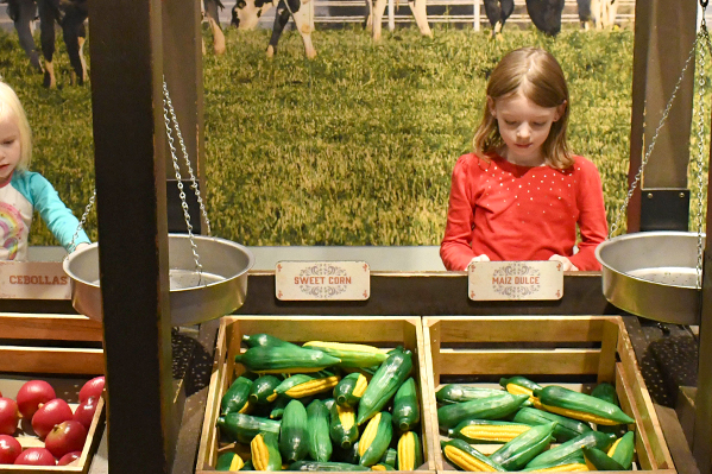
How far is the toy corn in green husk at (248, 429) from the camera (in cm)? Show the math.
Edges: (217, 423), (279, 432)
Real size ≈ 12.6 cm
Size in the image = √((279 − 217)² + (432 − 423)²) = 63 px
Focal length ≈ 850 px
Distance from the camera = focal length × real size ÷ size in the image = 850 × 12.6 ÷ 63 = 170.0 cm
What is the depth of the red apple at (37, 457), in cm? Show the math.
Edges: (14, 460), (56, 460)
Real size ≈ 8.2 cm
Size in the image = 56 − 14 = 42 px
Distance from the camera = focal length × real size ÷ size in the image = 850 × 8.2 ÷ 42 = 166.0 cm
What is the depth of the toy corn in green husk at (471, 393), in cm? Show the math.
Edges: (435, 398), (504, 390)
Real size ≈ 15.3 cm
Size in the image = √((504 − 435)² + (398 − 390)²) = 69 px
Distance from the camera = focal length × real size ÷ size in the image = 850 × 15.3 ÷ 69 = 188.5 cm
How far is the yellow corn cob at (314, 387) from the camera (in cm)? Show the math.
Edges: (286, 395), (339, 378)
Real size ≈ 12.3 cm
Size in the image = √((339 − 286)² + (395 − 378)²) = 56 px
Distance from the camera = focal length × real size ÷ size in the image = 850 × 12.3 ÷ 56 = 186.7 cm
